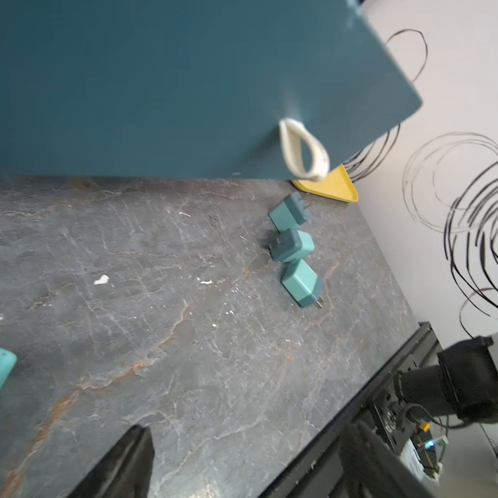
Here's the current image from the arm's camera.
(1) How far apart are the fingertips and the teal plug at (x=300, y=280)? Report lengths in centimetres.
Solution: 27.9 centimetres
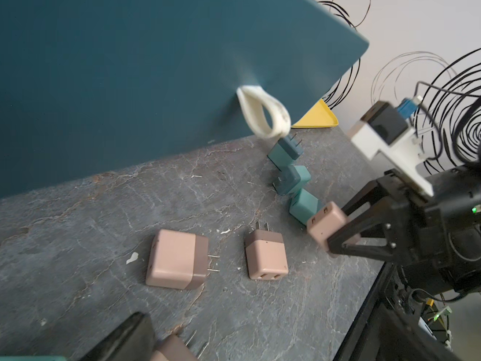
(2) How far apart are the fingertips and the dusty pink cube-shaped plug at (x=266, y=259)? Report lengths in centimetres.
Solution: 16.7 centimetres
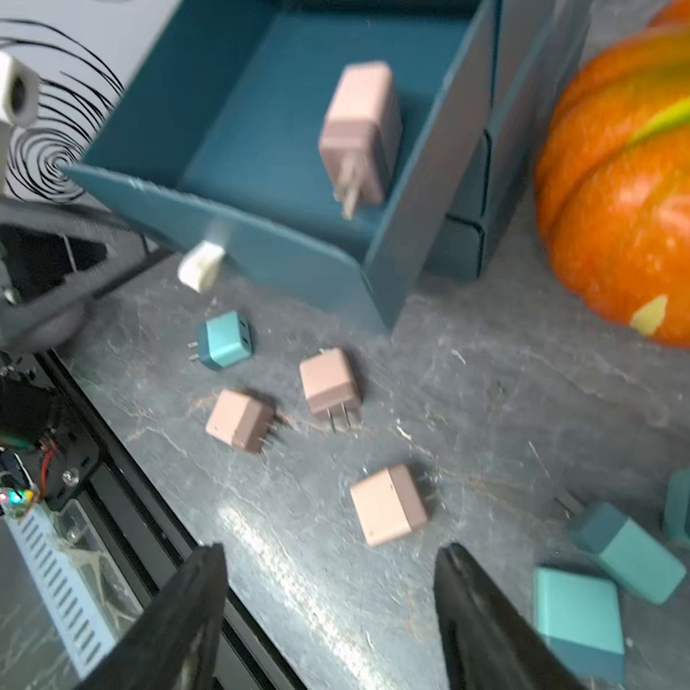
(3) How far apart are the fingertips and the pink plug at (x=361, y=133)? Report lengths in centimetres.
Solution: 15.6 centimetres
